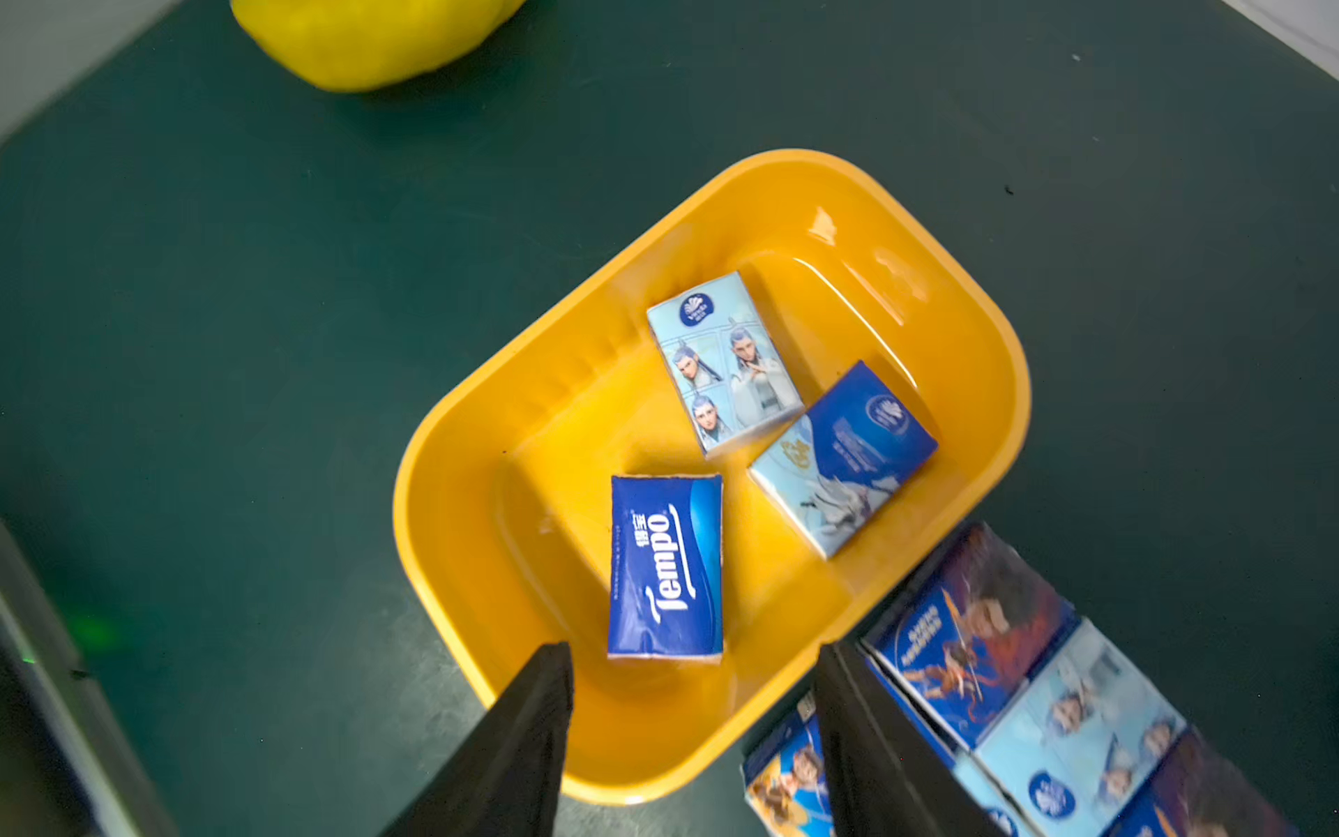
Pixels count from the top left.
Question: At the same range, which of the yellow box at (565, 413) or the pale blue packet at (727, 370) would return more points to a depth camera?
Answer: the yellow box

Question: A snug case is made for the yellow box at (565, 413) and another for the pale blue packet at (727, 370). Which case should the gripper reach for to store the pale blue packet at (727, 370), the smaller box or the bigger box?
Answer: the smaller box

